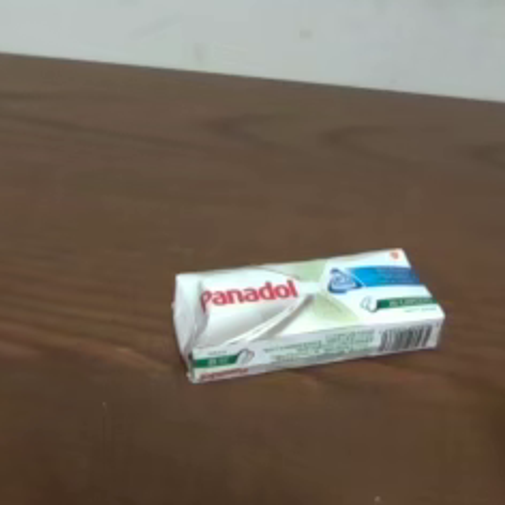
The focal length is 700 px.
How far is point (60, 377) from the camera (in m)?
0.316
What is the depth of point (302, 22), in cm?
58.2
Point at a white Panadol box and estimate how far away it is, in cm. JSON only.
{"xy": [279, 315], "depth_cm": 31.9}
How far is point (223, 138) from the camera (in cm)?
51.9
